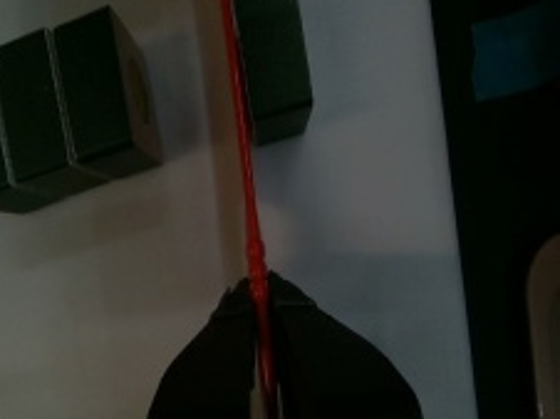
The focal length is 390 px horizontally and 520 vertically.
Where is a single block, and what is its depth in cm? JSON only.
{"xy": [268, 50], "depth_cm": 12.5}
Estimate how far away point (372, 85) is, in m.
0.16
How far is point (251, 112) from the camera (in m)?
0.13
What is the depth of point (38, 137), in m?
0.13
